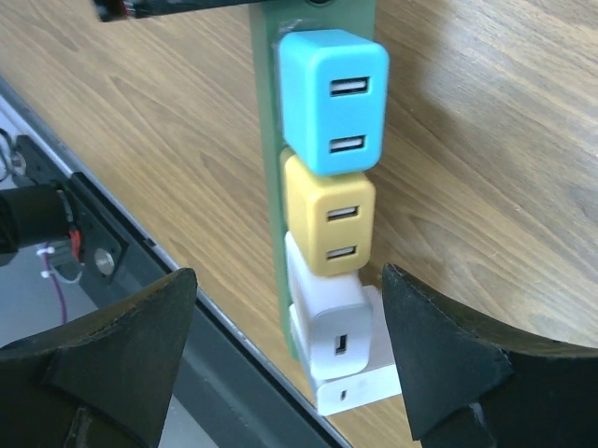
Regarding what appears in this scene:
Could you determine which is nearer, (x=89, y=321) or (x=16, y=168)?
(x=89, y=321)

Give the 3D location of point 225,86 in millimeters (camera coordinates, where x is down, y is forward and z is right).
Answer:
(-104, 272, -55)

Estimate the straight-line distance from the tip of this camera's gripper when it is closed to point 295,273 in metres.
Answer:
0.013

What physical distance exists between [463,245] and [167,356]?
17.4cm

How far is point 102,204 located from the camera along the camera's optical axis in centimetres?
38.3

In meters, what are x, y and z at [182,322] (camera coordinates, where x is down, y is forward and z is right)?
(0.034, 0.132, -0.042)

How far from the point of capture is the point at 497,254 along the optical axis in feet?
0.687

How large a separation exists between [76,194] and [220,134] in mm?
211

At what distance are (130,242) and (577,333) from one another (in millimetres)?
373

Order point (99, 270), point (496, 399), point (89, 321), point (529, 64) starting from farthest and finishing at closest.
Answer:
point (99, 270) → point (529, 64) → point (89, 321) → point (496, 399)

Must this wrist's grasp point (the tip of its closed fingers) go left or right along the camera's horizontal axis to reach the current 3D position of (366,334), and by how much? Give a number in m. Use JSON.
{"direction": "right", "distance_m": 0.032}

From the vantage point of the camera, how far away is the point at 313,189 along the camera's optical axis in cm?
12.3

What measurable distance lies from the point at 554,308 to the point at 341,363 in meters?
0.133

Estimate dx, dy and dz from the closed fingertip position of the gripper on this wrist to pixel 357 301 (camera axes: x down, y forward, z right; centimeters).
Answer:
(0.9, -0.9, 2.7)

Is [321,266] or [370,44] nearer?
[370,44]

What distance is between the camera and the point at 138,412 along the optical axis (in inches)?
3.83

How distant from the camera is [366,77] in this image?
0.107 m

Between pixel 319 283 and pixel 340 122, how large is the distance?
0.063 m

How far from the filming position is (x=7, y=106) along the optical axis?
42.6 centimetres

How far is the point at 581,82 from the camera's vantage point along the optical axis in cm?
17.2

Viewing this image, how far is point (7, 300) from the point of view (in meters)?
0.559

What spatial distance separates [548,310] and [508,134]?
0.100m

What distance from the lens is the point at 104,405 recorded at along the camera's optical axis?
80mm

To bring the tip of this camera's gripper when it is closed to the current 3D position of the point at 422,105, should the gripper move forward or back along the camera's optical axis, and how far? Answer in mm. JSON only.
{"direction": "forward", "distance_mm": 60}

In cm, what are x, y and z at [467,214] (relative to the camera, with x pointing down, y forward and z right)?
(-0.7, 21.2, 9.6)

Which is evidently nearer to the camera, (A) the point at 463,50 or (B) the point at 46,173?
(A) the point at 463,50

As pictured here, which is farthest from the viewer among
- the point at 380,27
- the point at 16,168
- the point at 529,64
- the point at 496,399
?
the point at 16,168
